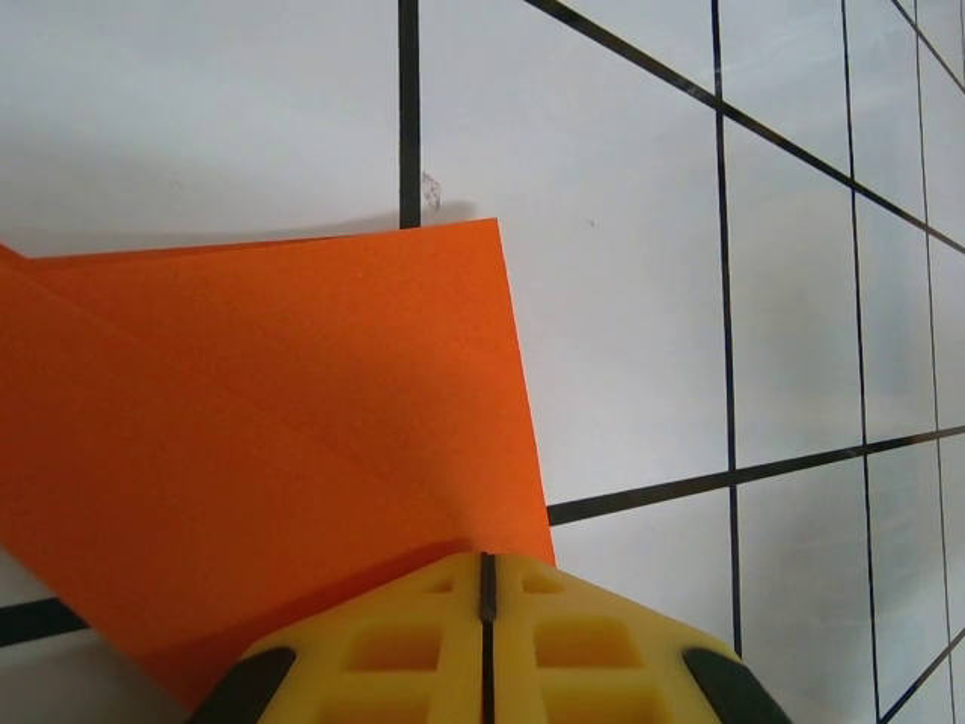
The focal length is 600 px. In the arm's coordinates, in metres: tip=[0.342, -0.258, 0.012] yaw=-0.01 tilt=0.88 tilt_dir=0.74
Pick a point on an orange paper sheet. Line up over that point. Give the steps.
Orange paper sheet: pixel (252, 430)
Going straight down, the gripper lands at: (465, 575)
Error right in the picture ≈ -0.037 m
Error up in the picture ≈ 0.025 m
Picture right, in the arm's axes = (cos(yaw), sin(yaw)) = (cos(-0.01), sin(-0.01)) = (1.000, -0.010)
Picture up, in the arm's axes = (-sin(yaw), cos(yaw)) = (0.010, 1.000)
Move = error right × picture right + error up × picture up = -0.037 × (1.000, -0.010) + 0.025 × (0.010, 1.000) = (-0.037, 0.025) m
Target = tip + move = (0.342, -0.258) + (-0.037, 0.025) = (0.305, -0.233) m
Length of the move = √((-0.037)² + 0.025²) = 0.045 m
Already lined up (within 0.02 m)? 0.045 ≥ 0.02, so no
